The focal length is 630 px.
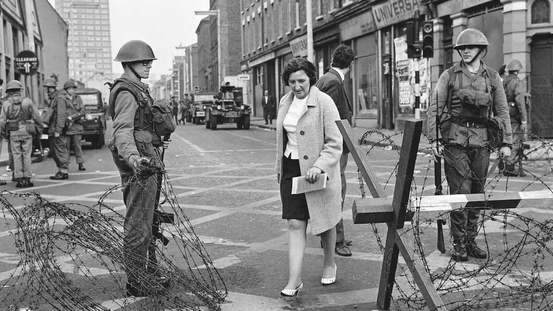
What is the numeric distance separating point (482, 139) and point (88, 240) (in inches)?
130

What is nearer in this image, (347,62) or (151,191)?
(151,191)

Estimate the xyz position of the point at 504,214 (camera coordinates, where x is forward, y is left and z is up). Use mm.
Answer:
(3931, -1418, -366)

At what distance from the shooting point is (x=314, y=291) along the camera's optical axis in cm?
463

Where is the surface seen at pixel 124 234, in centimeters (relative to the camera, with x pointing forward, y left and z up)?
(426, 102, -53)

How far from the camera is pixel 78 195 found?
9.63 m

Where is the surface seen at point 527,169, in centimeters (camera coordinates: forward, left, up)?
(1161, -462, -26)

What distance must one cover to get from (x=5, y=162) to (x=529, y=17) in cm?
1333

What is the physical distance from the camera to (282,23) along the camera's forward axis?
129ft

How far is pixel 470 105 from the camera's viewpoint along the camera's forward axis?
17.7 ft

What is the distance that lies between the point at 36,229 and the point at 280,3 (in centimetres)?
3707

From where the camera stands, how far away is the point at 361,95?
88.8 ft

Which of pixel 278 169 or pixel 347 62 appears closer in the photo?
pixel 278 169

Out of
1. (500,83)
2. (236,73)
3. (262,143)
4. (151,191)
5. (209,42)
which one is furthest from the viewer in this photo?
(209,42)

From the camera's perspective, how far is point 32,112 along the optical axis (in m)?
11.1

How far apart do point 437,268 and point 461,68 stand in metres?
1.72

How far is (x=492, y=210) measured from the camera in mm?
3561

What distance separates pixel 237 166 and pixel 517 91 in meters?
5.84

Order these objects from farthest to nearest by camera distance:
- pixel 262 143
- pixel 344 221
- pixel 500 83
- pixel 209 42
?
pixel 209 42, pixel 262 143, pixel 344 221, pixel 500 83

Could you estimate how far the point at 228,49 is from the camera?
215ft

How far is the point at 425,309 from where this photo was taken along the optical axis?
4.15 meters

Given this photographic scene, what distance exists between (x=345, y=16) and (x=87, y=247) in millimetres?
25254

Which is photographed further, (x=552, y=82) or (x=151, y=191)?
(x=552, y=82)
